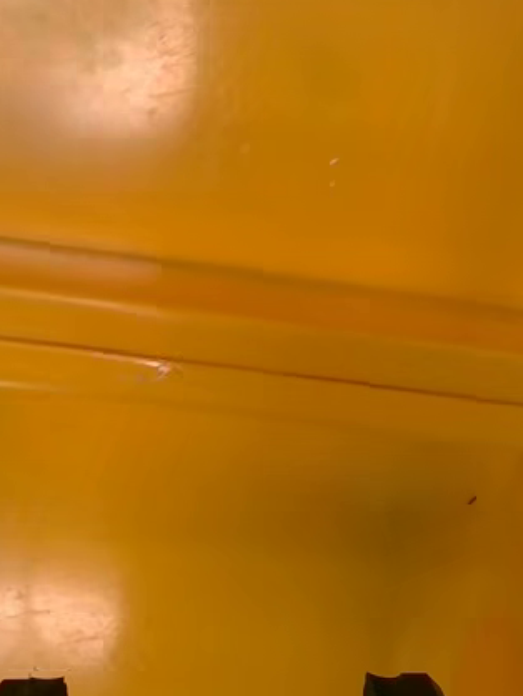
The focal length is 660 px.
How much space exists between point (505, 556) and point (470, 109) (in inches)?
7.36

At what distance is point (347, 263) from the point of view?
253 mm

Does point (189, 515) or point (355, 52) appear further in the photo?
point (189, 515)

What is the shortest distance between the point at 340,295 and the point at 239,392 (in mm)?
77

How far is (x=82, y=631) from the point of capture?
280 millimetres

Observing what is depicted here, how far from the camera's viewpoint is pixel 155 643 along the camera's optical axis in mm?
286

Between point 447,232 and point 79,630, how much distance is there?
0.749 feet

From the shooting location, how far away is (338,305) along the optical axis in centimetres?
23.1

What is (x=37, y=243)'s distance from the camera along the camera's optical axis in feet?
0.784

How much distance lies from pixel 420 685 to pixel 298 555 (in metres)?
0.186

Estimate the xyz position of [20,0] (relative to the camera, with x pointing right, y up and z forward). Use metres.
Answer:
(-0.081, 0.116, 0.220)

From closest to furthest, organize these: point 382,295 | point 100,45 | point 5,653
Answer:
point 100,45 < point 382,295 < point 5,653

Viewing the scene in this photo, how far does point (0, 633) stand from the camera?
277 millimetres

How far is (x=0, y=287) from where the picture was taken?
7.15 inches

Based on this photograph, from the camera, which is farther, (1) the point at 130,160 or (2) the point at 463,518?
(2) the point at 463,518

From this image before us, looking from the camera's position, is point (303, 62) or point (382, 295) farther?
point (382, 295)

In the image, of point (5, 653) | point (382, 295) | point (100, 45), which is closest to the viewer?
point (100, 45)

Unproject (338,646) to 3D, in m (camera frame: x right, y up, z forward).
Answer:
(0.036, -0.138, 0.295)

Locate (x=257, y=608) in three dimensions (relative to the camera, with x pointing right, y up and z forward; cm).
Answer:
(-0.2, -11.7, 28.6)

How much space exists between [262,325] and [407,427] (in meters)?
0.055

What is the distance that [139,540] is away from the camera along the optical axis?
0.272 m

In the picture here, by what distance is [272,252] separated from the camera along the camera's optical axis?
9.80 inches

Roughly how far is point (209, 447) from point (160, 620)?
86 millimetres
